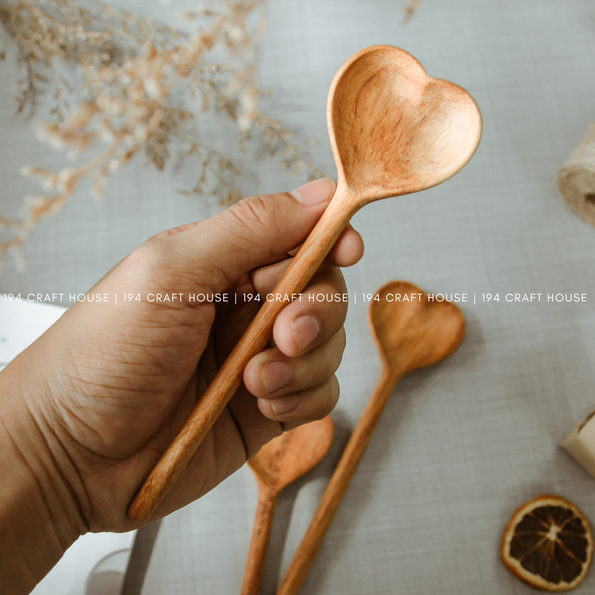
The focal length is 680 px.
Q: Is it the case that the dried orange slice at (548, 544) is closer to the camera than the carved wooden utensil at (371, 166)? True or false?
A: False.
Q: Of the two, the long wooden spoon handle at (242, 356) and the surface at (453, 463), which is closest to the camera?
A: The long wooden spoon handle at (242, 356).
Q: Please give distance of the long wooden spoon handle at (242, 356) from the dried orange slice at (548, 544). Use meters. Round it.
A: 0.18 m.
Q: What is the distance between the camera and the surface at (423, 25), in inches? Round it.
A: 15 in.
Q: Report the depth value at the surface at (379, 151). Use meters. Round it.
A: 0.25 m.
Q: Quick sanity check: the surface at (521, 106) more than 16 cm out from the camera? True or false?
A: True.
